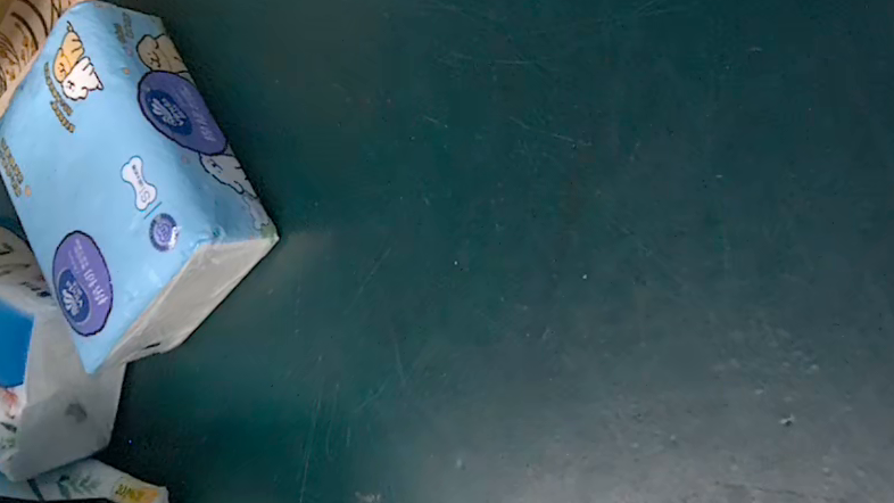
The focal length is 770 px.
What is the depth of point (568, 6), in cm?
28.8
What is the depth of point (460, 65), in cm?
31.3
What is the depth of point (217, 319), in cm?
38.9
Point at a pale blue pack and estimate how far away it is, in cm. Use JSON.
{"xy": [146, 223], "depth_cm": 33.7}
